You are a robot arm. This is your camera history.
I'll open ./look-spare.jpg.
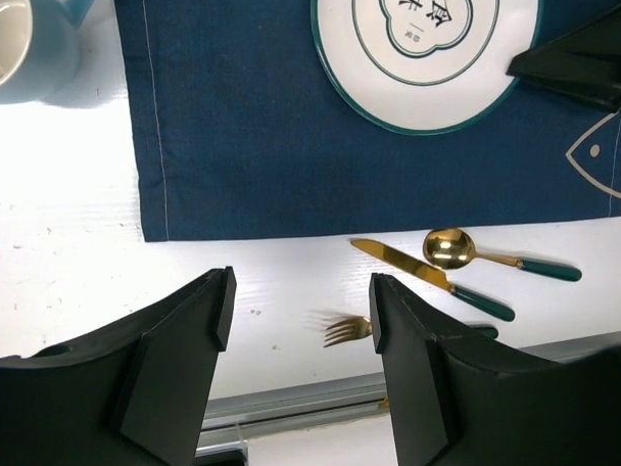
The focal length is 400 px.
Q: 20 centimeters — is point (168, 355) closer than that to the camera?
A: yes
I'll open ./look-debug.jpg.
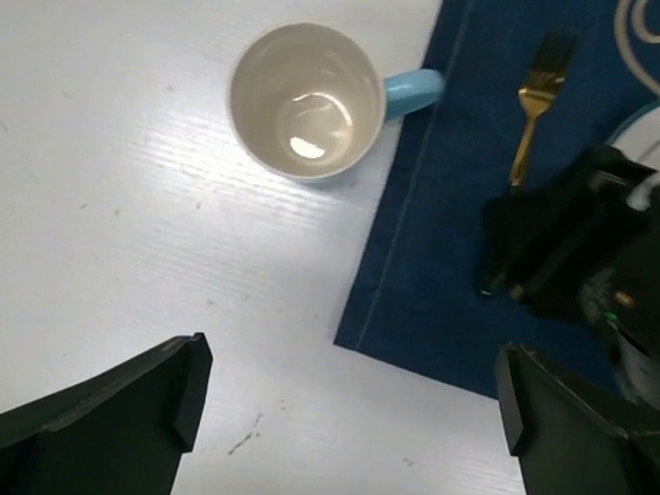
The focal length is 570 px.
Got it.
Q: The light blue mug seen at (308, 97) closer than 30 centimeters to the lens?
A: no
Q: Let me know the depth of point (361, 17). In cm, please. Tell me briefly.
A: 39.6 centimeters or so.
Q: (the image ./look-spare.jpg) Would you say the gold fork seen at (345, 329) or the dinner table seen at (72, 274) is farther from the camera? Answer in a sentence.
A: I think the gold fork.
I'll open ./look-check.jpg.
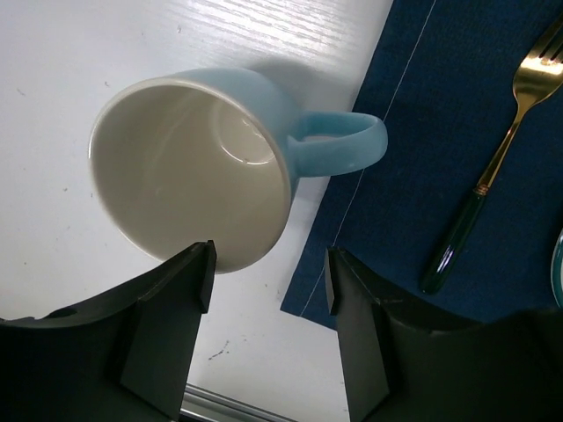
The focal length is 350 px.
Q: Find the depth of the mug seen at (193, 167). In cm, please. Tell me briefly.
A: Somewhere near 19.8 centimeters.
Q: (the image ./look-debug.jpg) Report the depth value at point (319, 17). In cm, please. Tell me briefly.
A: 39.7 centimeters from the camera.
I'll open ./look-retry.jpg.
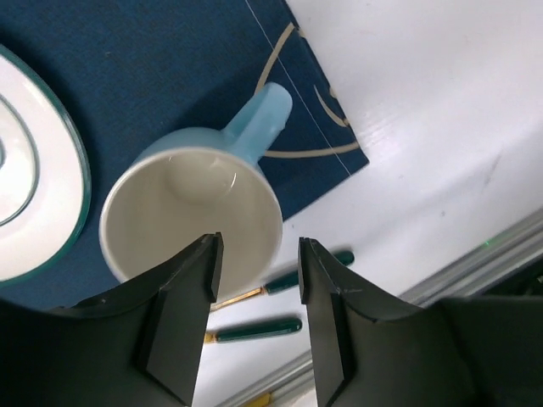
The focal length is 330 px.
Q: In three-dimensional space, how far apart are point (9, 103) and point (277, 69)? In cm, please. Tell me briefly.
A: Roughly 16.9 centimeters.
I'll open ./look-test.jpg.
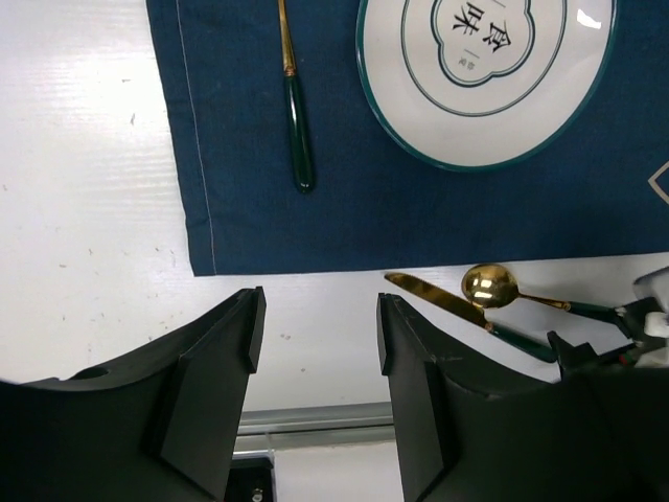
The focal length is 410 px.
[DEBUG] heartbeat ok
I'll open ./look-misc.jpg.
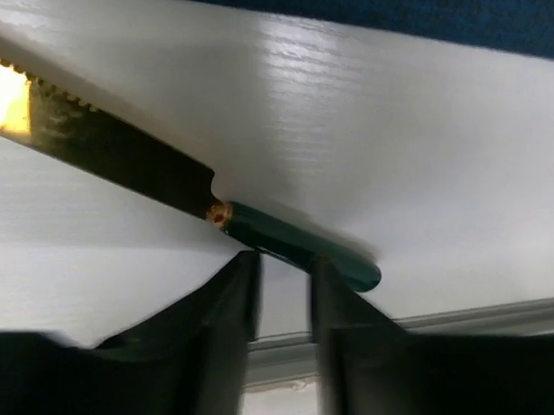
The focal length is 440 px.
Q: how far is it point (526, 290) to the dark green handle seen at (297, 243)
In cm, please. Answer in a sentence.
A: I get 18.3 centimeters.
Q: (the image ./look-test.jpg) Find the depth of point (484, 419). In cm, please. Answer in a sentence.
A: It's about 4.9 centimeters away.
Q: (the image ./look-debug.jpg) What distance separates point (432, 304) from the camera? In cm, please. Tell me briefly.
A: Estimated at 40.5 centimeters.
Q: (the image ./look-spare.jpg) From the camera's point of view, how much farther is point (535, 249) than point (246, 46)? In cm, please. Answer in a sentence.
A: It's 10.5 centimeters farther away.
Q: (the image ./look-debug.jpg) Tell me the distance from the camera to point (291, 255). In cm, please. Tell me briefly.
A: Somewhere near 40.8 centimeters.
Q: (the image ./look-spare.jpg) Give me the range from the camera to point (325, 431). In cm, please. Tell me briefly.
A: Somewhere near 39.6 centimeters.
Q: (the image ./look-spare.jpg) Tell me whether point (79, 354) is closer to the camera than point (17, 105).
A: yes
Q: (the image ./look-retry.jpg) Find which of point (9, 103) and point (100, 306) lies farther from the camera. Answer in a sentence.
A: I think point (9, 103).
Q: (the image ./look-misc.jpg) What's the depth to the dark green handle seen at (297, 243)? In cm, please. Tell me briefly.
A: Around 14.8 centimeters.
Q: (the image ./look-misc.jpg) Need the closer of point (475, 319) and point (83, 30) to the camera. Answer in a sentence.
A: Point (83, 30) is the nearer one.
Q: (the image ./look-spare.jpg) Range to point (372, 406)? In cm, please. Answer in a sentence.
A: Point (372, 406) sits about 41.0 centimeters away.
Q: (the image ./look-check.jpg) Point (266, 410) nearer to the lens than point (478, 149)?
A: no
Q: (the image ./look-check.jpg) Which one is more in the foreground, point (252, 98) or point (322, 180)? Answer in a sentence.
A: Point (252, 98) is the nearer one.
